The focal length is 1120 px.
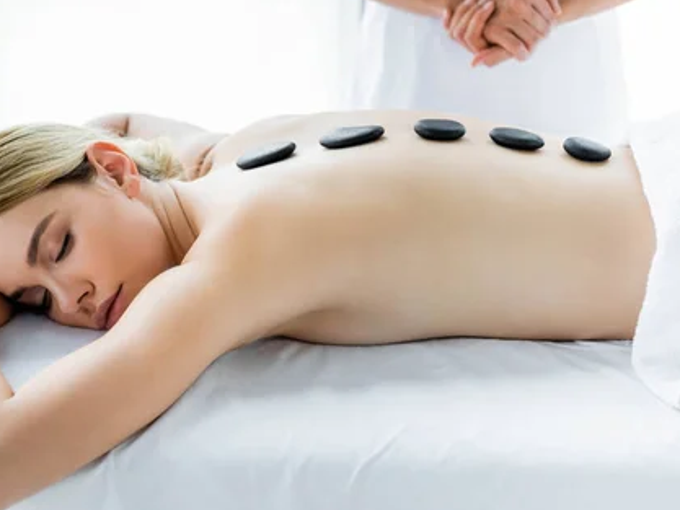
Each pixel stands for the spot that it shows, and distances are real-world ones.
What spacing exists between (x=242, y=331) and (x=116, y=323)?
0.14 metres

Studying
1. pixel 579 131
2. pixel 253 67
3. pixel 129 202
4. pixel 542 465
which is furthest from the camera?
pixel 253 67

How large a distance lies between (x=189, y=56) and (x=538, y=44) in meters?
1.20

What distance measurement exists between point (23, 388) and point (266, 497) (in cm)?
27

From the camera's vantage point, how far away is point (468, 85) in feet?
5.86

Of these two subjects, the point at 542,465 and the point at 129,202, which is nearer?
the point at 542,465

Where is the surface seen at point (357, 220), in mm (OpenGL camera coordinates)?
(21, 39, -1289)

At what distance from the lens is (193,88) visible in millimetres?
2680

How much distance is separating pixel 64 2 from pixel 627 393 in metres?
2.03

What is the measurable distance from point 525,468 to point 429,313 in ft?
0.85

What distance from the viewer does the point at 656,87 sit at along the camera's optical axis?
2525 millimetres

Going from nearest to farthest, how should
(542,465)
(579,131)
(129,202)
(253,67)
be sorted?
1. (542,465)
2. (129,202)
3. (579,131)
4. (253,67)

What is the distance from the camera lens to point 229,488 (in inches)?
44.6

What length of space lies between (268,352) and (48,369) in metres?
0.28

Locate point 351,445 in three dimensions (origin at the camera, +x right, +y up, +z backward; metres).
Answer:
(0.01, -0.19, -1.14)

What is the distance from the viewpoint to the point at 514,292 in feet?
4.32

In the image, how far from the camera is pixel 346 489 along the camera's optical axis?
3.68 feet

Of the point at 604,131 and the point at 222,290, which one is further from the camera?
the point at 604,131

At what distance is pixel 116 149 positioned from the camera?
138 centimetres

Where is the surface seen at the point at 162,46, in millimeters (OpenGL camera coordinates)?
(-434, 510, -2729)

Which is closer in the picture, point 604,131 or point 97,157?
point 97,157

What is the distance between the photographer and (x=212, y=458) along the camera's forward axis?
114cm

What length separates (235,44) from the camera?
271 centimetres
